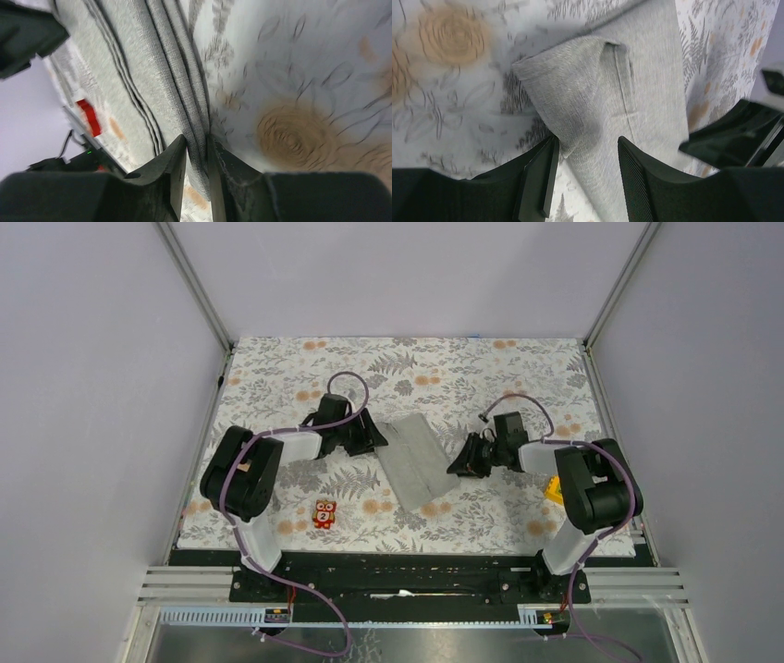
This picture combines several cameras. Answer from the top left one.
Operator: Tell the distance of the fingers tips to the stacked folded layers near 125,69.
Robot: Around 9.5 centimeters
